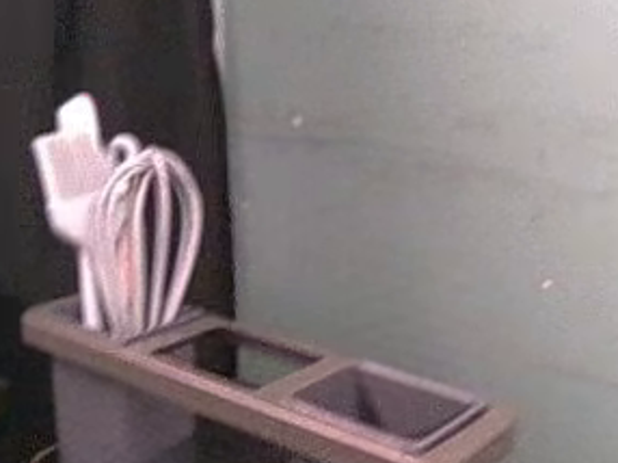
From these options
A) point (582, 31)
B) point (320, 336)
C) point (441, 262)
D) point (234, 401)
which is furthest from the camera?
point (320, 336)

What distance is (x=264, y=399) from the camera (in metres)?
0.32

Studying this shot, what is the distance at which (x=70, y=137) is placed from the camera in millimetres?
394

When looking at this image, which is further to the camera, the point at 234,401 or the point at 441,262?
the point at 441,262

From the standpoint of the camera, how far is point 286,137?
100.9cm

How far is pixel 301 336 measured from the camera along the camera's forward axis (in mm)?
1057

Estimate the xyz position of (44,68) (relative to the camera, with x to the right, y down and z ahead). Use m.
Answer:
(-0.290, -0.179, 0.939)

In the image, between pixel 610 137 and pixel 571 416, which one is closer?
pixel 610 137

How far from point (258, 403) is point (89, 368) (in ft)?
0.36

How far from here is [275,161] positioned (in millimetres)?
1026

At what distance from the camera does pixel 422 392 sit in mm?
330

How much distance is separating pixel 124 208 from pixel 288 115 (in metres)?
0.62

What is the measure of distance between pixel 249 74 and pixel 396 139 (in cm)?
21.5

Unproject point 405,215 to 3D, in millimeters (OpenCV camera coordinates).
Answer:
(105, -18, 929)

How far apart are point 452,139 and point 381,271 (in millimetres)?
179

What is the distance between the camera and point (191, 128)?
1021mm

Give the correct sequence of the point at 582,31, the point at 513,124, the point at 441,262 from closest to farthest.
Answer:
1. the point at 582,31
2. the point at 513,124
3. the point at 441,262

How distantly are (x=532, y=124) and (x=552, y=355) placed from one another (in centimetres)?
23.4

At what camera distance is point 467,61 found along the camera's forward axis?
0.84 metres

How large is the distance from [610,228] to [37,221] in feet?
2.03

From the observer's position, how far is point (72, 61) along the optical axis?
0.96 m

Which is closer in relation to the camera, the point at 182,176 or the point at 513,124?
the point at 182,176

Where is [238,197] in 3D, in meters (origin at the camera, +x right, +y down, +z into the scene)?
(-0.087, -0.042, 1.072)
